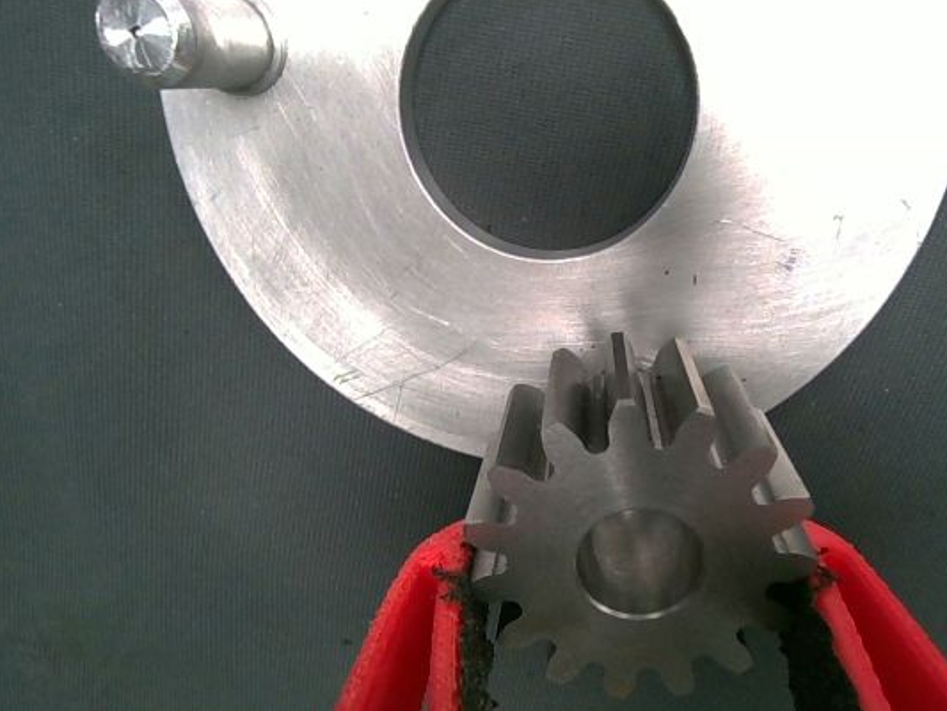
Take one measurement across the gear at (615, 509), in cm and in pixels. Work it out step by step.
Actual size ≈ 3.9 cm
Edge pixels: (485, 459), (797, 579)
Apparent size = √((797 − 485)² + (579 − 459)²) = 334 px
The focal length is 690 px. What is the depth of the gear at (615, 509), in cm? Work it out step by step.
Distance = focal length × actual size / apparent size = 690 × 3.9 / 334 = 8.1 cm
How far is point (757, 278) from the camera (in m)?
0.125
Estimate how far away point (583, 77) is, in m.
0.118
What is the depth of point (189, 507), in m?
0.161
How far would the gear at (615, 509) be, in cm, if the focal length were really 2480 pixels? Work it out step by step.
Distance = focal length × actual size / apparent size = 2480 × 3.9 / 334 = 29.0 cm
